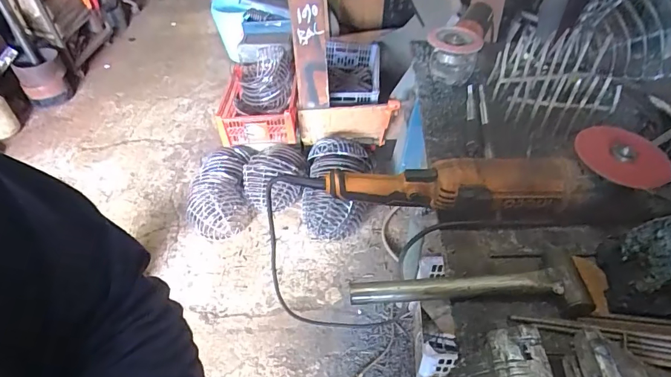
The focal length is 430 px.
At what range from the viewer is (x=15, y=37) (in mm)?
2080

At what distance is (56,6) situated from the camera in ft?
6.880

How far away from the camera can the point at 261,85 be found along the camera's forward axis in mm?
1870

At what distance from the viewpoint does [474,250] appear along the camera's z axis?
50.7 centimetres

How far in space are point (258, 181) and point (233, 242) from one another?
26.3 centimetres

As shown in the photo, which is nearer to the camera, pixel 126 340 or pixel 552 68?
pixel 126 340

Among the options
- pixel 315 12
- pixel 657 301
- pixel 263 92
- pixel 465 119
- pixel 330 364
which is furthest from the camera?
pixel 263 92

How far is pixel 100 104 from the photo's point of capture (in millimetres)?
2222

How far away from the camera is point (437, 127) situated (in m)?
0.664

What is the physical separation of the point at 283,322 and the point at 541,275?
108.0cm

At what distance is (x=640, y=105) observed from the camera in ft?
2.259

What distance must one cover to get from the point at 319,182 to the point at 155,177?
74.6 centimetres

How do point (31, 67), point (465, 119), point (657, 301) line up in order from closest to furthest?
point (657, 301) < point (465, 119) < point (31, 67)

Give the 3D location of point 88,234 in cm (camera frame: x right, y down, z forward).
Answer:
(-17.0, 3.1, 29.7)

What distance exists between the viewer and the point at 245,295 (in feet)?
4.940

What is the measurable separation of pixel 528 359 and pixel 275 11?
1.937 m

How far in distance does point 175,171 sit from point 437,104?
4.941ft

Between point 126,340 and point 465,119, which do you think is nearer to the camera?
point 126,340

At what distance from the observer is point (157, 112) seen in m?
2.232

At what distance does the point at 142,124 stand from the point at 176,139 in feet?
0.913

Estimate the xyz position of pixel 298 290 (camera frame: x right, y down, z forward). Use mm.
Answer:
(-128, 351, 1485)

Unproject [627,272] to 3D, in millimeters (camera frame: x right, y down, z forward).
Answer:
(295, 85, 436)

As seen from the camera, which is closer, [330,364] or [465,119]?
[465,119]
